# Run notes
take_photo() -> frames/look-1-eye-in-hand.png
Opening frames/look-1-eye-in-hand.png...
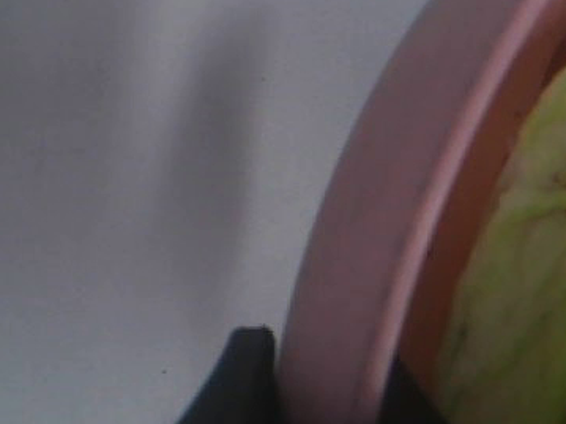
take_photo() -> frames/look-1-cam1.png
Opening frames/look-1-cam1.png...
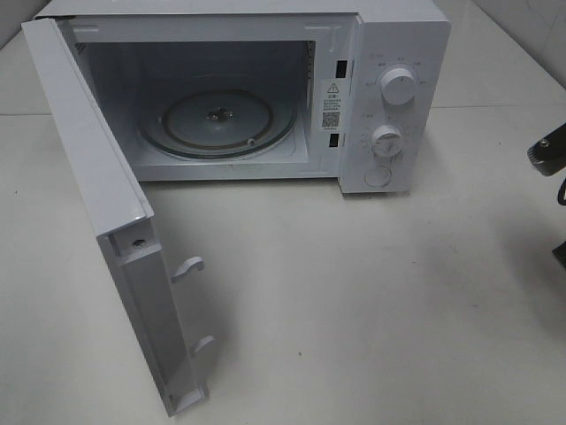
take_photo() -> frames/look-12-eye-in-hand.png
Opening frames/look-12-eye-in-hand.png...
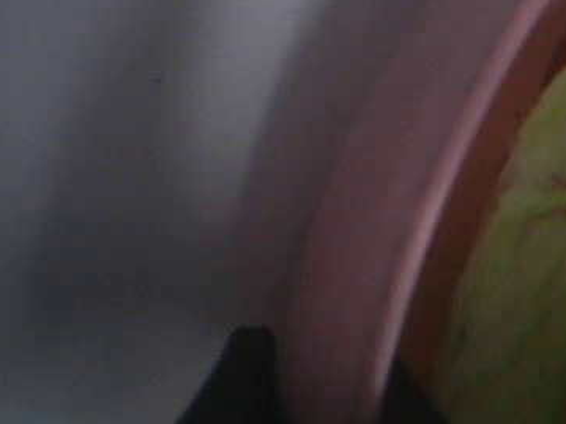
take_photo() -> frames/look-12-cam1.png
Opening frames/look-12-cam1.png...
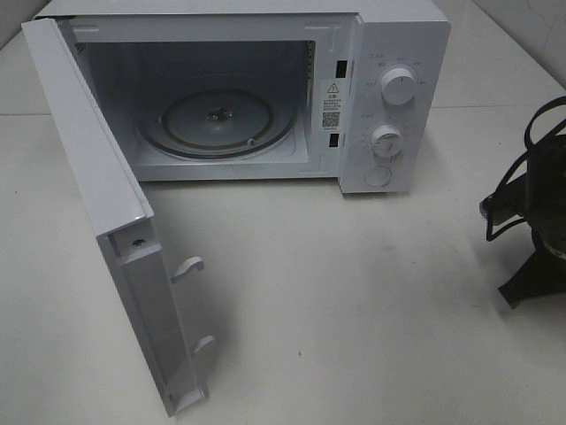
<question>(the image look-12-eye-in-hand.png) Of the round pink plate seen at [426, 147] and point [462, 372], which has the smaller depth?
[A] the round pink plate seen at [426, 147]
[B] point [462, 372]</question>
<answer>A</answer>
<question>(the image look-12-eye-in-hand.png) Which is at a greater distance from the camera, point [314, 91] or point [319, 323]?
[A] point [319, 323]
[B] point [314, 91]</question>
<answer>B</answer>
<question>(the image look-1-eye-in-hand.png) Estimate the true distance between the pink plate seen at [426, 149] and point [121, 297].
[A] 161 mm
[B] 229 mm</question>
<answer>A</answer>
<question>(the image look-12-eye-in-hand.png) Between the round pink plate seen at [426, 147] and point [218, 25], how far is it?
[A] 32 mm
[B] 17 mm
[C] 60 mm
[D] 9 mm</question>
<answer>C</answer>
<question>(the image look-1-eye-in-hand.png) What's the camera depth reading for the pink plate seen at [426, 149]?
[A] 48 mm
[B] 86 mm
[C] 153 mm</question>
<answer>B</answer>
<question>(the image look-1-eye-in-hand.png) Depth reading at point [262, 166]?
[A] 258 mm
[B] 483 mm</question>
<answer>A</answer>
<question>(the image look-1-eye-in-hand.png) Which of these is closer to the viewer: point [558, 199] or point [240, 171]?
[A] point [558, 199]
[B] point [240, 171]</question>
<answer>A</answer>
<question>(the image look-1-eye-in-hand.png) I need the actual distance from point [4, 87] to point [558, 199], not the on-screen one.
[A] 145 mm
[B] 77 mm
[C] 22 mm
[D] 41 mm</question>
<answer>A</answer>
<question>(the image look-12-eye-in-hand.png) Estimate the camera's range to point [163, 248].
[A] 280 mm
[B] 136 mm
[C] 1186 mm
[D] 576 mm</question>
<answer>B</answer>
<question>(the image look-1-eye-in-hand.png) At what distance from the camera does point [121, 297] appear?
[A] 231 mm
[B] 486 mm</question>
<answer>A</answer>
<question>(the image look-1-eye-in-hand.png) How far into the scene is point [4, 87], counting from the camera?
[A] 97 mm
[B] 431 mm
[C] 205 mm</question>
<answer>C</answer>
